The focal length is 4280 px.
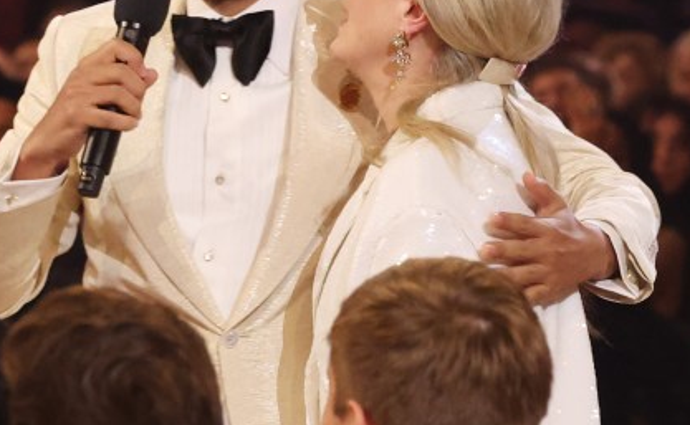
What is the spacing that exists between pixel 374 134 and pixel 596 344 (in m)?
2.92

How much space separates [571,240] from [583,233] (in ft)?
0.18

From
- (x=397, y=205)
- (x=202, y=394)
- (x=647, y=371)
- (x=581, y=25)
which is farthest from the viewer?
(x=581, y=25)

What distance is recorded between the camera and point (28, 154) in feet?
17.4

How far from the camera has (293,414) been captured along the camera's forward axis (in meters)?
5.57

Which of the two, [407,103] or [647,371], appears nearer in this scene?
[407,103]

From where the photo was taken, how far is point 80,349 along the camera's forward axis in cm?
353

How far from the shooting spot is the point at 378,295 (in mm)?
4097

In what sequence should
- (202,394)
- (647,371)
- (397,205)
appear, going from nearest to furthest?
(202,394), (397,205), (647,371)

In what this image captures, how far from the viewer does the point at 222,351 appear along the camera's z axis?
558 centimetres

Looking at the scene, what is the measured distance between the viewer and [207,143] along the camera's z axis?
19.1ft

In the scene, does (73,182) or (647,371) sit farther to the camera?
(647,371)

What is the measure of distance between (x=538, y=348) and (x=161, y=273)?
1657mm

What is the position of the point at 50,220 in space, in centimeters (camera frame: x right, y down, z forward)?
(-38, 1, 554)

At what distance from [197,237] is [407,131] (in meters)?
0.56

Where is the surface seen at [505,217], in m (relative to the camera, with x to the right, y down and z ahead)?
(0.19, 0.01, 5.08)

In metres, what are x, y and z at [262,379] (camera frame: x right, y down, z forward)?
(-0.11, 0.22, 5.60)

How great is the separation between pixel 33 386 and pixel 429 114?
172cm

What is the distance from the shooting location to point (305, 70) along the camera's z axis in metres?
5.81

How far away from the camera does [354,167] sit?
569 centimetres

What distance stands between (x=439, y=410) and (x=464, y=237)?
1.11 m

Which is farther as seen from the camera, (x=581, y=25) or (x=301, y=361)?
(x=581, y=25)

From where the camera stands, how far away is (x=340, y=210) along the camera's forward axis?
18.5ft
